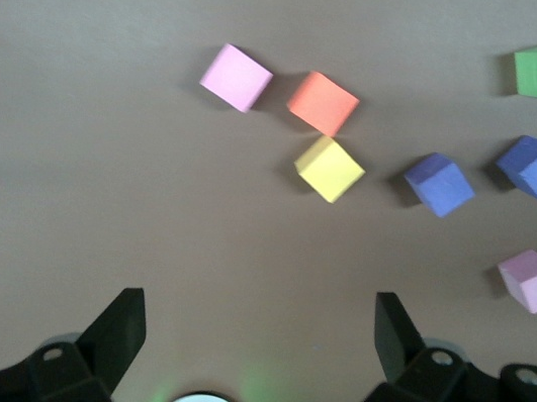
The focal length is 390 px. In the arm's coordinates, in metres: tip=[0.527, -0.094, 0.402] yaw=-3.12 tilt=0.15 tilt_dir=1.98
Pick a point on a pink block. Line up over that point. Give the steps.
Pink block: pixel (236, 78)
Going straight down, the gripper lands at: (260, 142)
Gap right in the image ≈ -0.027 m
Gap up in the image ≈ 0.092 m
Image right, in the arm's axes = (cos(yaw), sin(yaw)) = (cos(-3.12), sin(-3.12)) = (-1.000, -0.022)
Image up, in the arm's axes = (-sin(yaw), cos(yaw)) = (0.022, -1.000)
Move = gap right · image right + gap up · image up = -0.027 · (-1.000, -0.022) + 0.092 · (0.022, -1.000) = (0.029, -0.091) m
Goal = tip + move = (0.527, -0.094) + (0.029, -0.091) = (0.556, -0.185) m
Distance to move = √(0.029² + (-0.091)²) = 0.096 m
Lined up already (within 0.02 m)? 0.096 ≥ 0.02, so no
